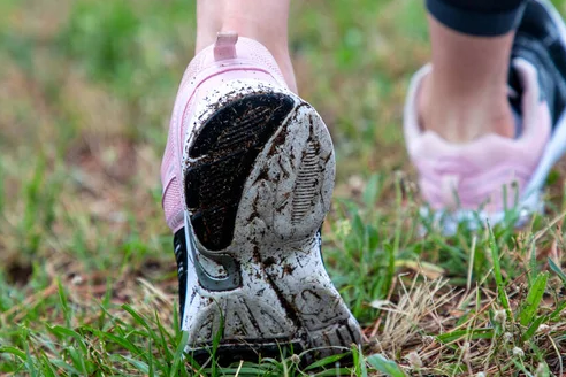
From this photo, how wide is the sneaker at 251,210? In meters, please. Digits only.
0.095
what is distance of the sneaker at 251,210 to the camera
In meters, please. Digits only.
0.687
